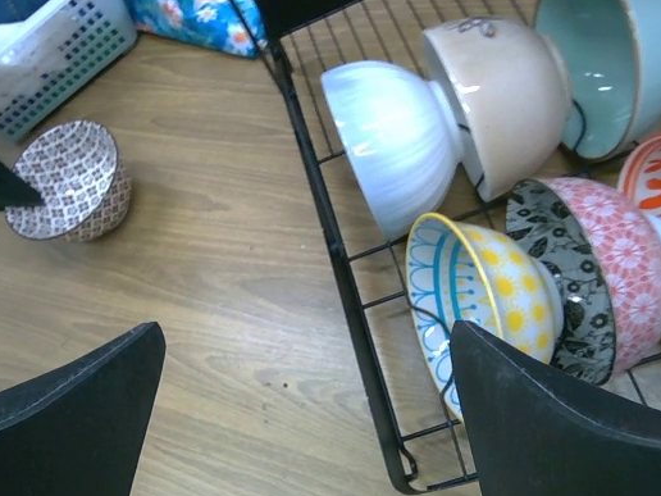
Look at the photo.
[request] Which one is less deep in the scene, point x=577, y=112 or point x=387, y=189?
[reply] point x=387, y=189
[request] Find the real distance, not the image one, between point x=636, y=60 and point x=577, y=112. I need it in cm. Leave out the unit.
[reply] 9
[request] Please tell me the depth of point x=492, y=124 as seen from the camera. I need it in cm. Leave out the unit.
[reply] 28
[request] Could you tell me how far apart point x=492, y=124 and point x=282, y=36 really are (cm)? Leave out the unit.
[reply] 26
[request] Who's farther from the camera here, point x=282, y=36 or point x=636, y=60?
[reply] point x=282, y=36
